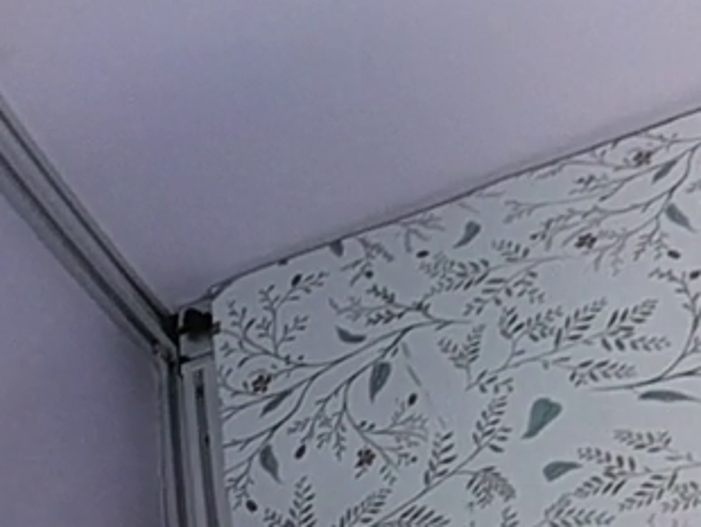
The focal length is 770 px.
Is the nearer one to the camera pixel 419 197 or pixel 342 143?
pixel 342 143

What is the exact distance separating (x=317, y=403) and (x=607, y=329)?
0.206 m

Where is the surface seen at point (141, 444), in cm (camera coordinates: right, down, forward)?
(-16.5, 14.3, 58.4)

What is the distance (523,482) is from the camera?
454 millimetres

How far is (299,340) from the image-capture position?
0.580m

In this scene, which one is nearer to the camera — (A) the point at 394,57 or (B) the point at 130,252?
(A) the point at 394,57

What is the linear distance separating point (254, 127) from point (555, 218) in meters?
0.234

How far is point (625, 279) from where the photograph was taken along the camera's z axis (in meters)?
0.515

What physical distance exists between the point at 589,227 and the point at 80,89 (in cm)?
37.7

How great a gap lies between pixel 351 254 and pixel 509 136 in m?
0.156

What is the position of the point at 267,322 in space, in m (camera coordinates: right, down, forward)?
(-0.064, 0.046, 0.600)

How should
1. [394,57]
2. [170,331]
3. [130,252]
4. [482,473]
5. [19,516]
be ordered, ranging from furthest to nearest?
[170,331] > [130,252] > [394,57] > [482,473] > [19,516]

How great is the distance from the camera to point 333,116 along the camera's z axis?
54.8 cm

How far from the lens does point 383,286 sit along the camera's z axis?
58.5 centimetres

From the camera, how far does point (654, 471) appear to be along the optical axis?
0.426 metres

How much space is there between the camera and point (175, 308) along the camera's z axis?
662 mm

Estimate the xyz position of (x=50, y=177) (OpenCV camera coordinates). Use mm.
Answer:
(-219, -59, 532)

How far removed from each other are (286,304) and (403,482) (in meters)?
0.185

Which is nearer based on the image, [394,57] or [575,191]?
[394,57]

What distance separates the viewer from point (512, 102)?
22.28 inches

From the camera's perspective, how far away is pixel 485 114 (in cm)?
57.0

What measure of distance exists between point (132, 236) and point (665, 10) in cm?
44.8

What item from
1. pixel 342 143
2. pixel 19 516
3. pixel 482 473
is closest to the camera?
pixel 19 516
